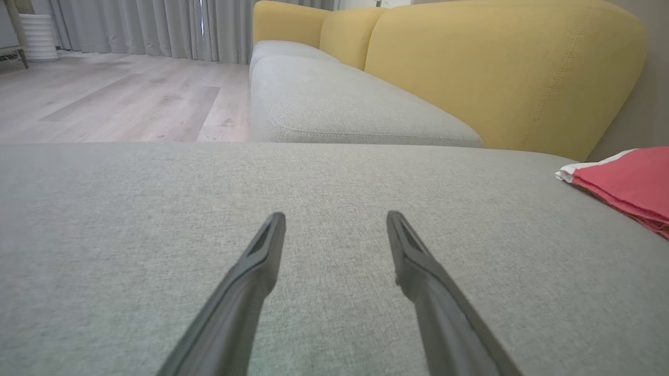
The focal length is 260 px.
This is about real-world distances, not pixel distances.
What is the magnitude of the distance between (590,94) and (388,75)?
2.660 ft

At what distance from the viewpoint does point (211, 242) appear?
15.5 cm

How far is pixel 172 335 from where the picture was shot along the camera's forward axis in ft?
0.360

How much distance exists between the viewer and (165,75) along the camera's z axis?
209.8 cm

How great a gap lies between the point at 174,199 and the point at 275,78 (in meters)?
0.733

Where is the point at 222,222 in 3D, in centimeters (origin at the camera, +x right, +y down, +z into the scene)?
(-7.6, 1.5, 17.1)

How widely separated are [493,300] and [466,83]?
796 millimetres

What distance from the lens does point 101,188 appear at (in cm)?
18.8

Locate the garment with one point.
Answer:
(626, 180)

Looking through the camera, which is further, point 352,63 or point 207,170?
point 352,63

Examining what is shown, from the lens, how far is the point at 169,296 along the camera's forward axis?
0.406ft

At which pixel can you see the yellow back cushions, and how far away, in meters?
[496,67], 0.666 meters

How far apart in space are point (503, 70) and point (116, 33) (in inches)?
145.75

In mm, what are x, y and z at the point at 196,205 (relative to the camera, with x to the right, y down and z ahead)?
(-100, 4, 183)

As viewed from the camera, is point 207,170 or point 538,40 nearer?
point 207,170

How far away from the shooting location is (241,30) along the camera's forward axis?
2909 millimetres

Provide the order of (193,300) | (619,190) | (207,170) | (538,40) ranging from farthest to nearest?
(538,40) > (619,190) > (207,170) > (193,300)

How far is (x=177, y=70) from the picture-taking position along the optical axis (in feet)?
7.547

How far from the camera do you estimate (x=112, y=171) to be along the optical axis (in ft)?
0.695
